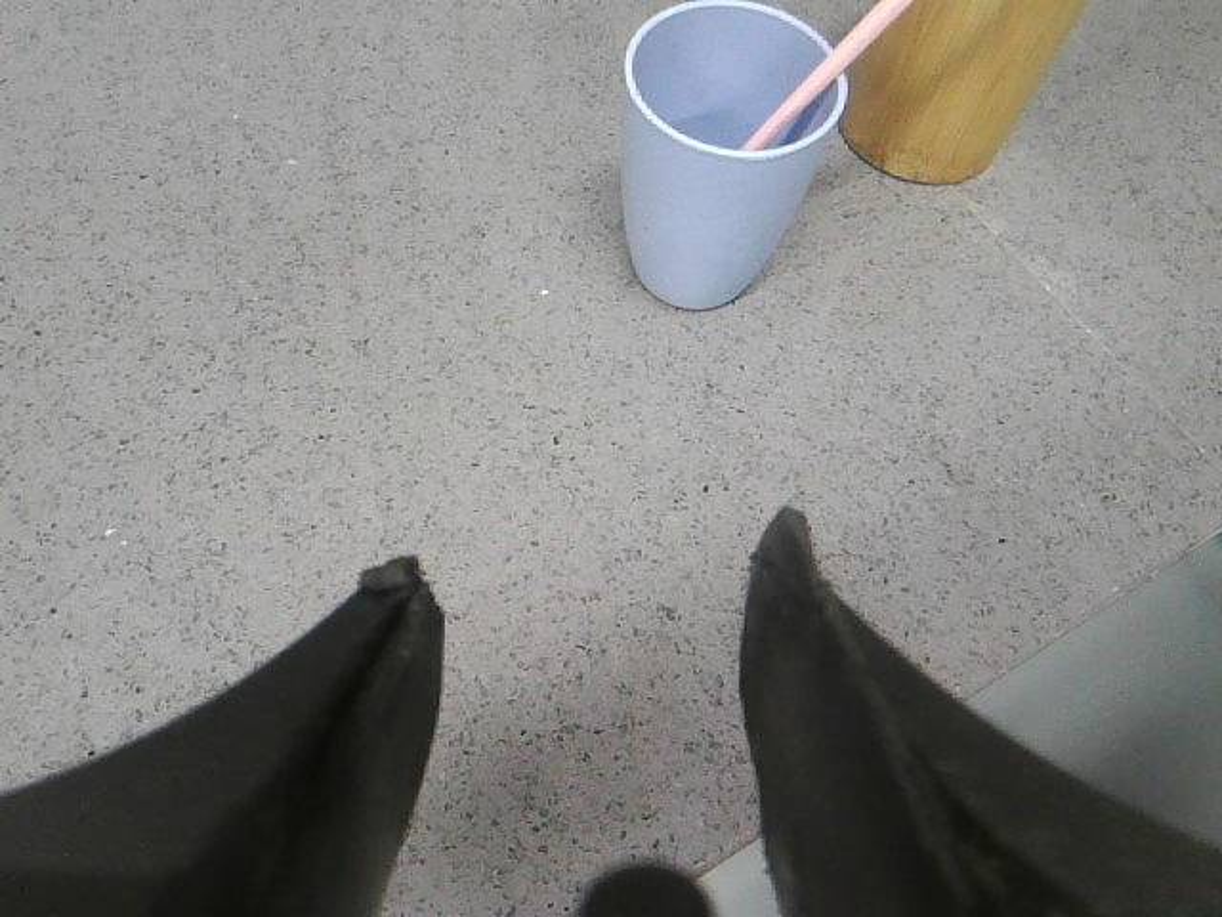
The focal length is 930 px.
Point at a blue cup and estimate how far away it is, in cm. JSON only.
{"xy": [711, 65], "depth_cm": 36.6}
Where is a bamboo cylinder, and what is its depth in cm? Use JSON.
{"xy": [940, 90], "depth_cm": 40.9}
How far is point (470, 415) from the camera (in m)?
0.38
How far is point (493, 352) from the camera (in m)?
0.39
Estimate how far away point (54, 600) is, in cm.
32.7
